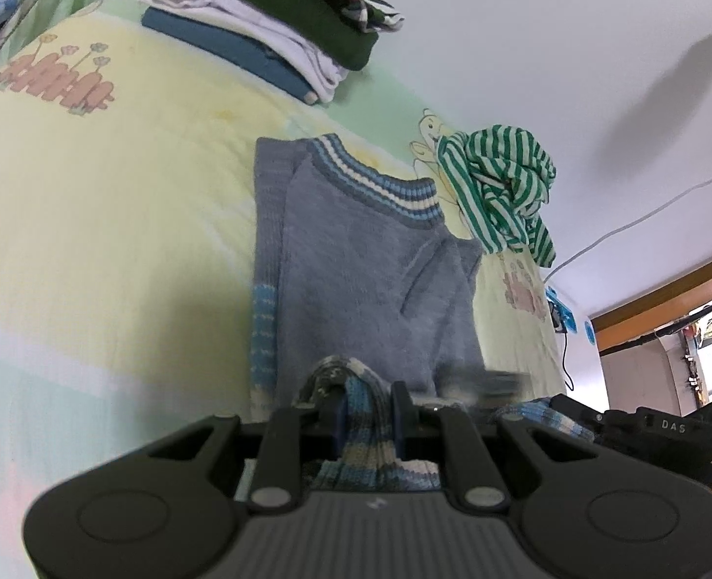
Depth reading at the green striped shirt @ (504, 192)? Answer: 49.3cm.
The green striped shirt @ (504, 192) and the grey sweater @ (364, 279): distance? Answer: 33.4cm.
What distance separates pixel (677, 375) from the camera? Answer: 172.6cm.
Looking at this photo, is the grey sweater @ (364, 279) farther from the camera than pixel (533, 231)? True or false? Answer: False.
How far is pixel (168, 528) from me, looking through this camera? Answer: 4.6cm.
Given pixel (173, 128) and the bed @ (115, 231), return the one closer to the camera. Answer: The bed @ (115, 231).
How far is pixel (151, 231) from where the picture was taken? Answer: 19.9cm.
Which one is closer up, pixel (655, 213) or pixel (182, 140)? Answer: Pixel (182, 140).
